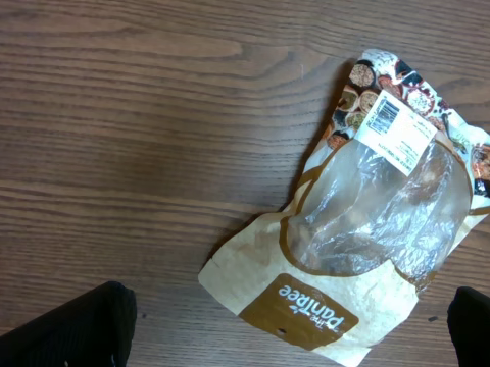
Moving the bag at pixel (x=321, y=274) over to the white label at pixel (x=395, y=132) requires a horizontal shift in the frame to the right.
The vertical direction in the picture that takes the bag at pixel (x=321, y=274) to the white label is up.
